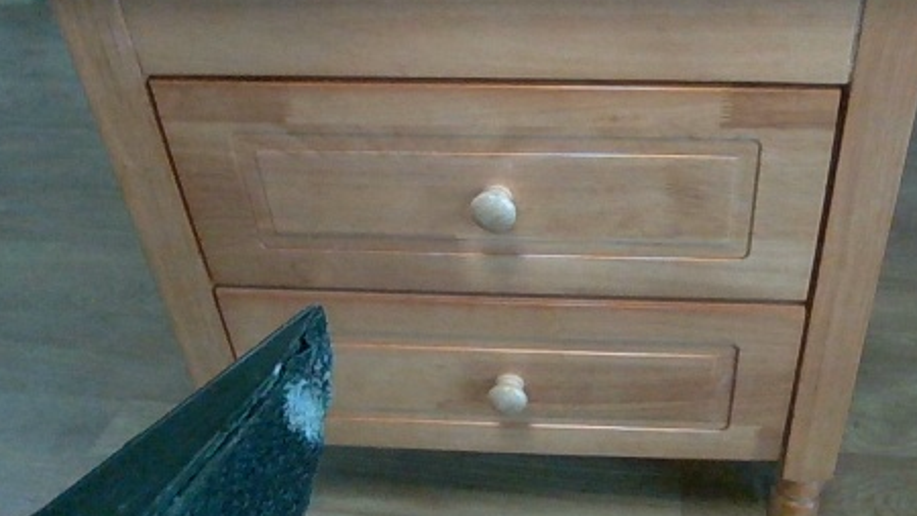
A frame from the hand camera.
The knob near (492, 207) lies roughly 34.8 cm from the fingertips.
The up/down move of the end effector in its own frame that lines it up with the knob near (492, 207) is 18.2 cm down.
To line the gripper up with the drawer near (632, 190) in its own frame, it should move 1.9 cm right and 18.0 cm down.
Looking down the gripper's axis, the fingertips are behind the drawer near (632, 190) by 30.4 cm.
